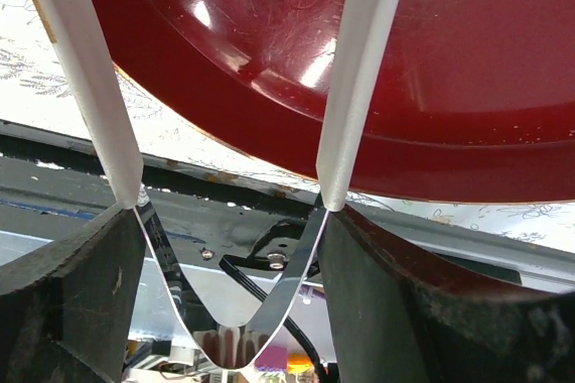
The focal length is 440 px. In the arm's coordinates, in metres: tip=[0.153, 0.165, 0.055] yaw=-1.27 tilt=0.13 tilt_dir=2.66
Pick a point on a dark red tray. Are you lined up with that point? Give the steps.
Dark red tray: at (456, 50)
Spot straight below the gripper: (238, 124)
Error right in the picture ~ 0.074 m
Error up in the picture ~ 0.027 m
Picture right, in the arm's axes = (cos(yaw), sin(yaw)) = (cos(-1.27), sin(-1.27)) = (0.296, -0.955)
Picture up, in the arm's axes = (-sin(yaw), cos(yaw)) = (0.955, 0.296)
Move = error right * picture right + error up * picture up = 0.074 * (0.296, -0.955) + 0.027 * (0.955, 0.296) = (0.048, -0.063) m
New position = tip + move = (0.153, 0.165) + (0.048, -0.063) = (0.201, 0.102) m
Length of the move = sqrt(0.048**2 + (-0.063)**2) = 0.079 m
Lined up (within 0.02 m)? 0.079 >= 0.02, so no
